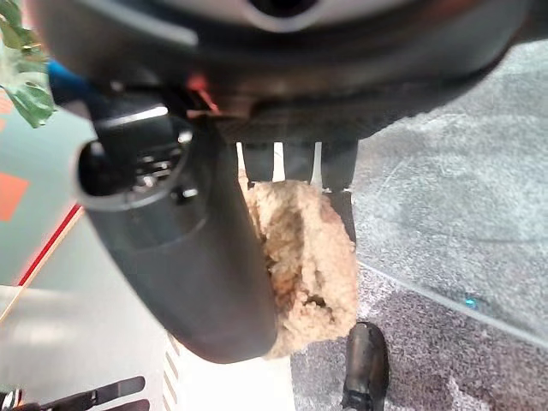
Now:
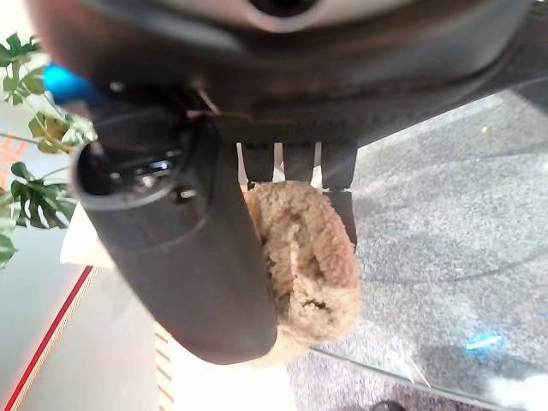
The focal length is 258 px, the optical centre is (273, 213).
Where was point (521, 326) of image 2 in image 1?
[525, 297]
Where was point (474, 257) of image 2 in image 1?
[509, 223]
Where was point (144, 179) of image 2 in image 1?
on the gripper
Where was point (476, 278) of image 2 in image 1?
[501, 243]
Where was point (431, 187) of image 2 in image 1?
[495, 139]
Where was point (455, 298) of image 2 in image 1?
[471, 256]
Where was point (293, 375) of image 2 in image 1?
hidden
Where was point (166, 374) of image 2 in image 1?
hidden
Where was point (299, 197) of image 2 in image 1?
moved
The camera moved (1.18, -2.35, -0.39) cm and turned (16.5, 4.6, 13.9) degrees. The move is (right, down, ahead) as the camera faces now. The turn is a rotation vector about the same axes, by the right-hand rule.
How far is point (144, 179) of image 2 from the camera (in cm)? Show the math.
Match in image 1: it moves with the camera, so can't triangulate
Depth ≈ 5.8 cm
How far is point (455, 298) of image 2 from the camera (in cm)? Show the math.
Match in image 1: (471, 256)
Lens distortion: small
Without the rotation = (471, 256) rotated by (-16.5, -4.6, -13.9) degrees = (465, 284)
Disparity in y = 284 − 298 = -14 px
Pixels from centre = 284 − 213 = 71 px
Depth = (focal length × move down − pixels from centre × move ahead) / disparity = (258 × (-2.35) − 71 × (-0.39)) / (-14) = (-606.3 − (-27.69)) / (-14) = -578.61 / (-14) = 41.3 cm
